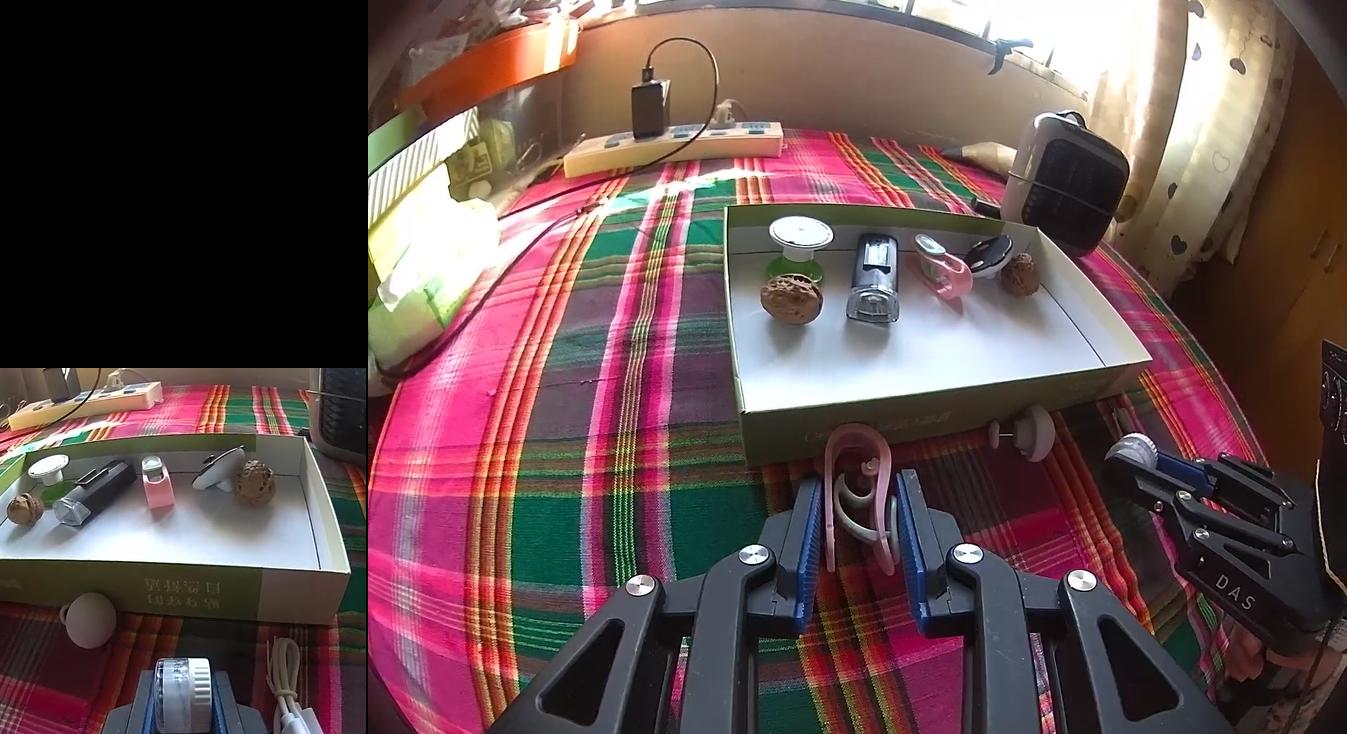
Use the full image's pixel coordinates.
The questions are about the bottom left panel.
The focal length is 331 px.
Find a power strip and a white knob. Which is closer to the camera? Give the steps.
Power strip: at (90, 407), depth ≈ 41.5 cm
White knob: at (89, 619), depth ≈ 14.3 cm
Depths: 14.3 < 41.5
Closer: white knob
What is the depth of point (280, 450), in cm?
22.3
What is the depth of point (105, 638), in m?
0.149
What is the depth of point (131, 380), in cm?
45.2
